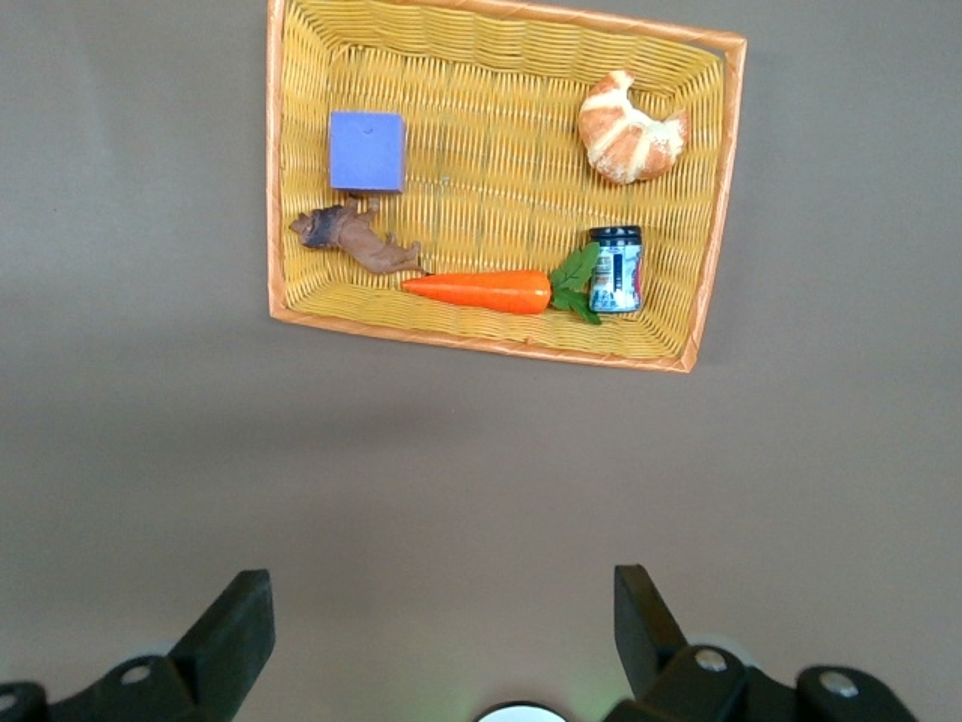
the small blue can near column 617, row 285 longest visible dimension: 8 cm
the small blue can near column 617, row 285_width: 4 cm
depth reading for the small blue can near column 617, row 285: 54 cm
